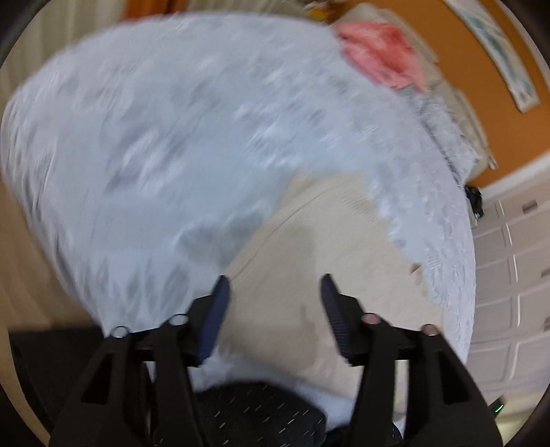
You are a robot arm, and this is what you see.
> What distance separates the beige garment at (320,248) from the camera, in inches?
11.2
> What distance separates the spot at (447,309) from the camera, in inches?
18.4
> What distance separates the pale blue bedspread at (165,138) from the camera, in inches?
9.0
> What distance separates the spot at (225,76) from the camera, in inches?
12.1
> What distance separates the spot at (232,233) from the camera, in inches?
9.1
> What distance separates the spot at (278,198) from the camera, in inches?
10.8
